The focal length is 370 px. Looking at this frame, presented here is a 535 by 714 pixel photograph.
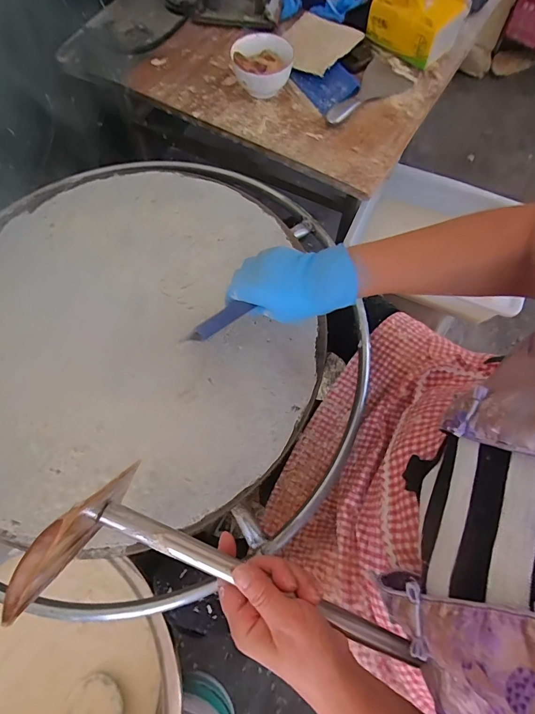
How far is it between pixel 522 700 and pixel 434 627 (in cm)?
5.8

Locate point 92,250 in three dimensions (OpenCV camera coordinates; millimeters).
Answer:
(-280, -171, 597)

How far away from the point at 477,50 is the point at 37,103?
5.398 ft

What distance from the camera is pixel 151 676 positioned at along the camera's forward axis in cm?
65.1

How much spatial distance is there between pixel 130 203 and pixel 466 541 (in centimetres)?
64.6

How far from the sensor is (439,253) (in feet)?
1.207

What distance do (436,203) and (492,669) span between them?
0.871 meters

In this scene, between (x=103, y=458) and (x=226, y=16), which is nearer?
(x=103, y=458)

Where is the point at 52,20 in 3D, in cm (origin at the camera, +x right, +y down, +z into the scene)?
(-50.0, -78.3, 86.6)

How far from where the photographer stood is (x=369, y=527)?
0.453m

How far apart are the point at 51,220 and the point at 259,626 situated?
644 mm

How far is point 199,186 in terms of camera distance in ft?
2.057

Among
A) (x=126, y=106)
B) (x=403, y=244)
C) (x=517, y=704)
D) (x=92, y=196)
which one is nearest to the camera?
(x=517, y=704)

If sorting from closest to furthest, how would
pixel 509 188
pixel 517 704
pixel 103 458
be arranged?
pixel 517 704 < pixel 103 458 < pixel 509 188

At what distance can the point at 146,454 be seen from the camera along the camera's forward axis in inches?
18.35

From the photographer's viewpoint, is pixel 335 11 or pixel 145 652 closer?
pixel 145 652

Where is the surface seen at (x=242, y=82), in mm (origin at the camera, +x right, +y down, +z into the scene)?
(-49, -542, 737)

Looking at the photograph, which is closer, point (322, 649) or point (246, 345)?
point (322, 649)

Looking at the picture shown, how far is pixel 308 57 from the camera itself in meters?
0.840

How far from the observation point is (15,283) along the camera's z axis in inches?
22.34

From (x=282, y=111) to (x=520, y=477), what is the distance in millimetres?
774

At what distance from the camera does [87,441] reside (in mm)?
473

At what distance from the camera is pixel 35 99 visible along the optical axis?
3.166 feet
